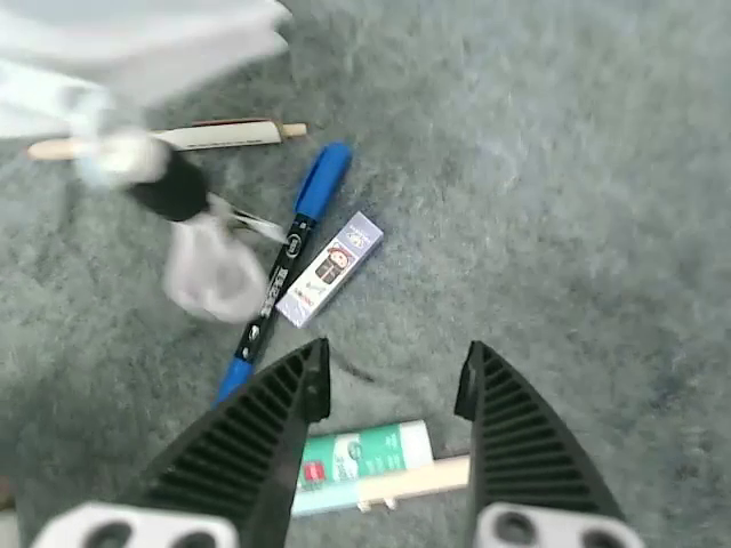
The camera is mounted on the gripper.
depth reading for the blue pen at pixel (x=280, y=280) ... 24.9 cm.
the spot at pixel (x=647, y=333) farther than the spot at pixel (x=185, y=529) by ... 16.5 cm.
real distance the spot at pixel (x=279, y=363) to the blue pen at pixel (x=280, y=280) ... 13.3 cm.
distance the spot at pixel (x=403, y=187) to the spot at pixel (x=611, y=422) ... 14.7 cm.
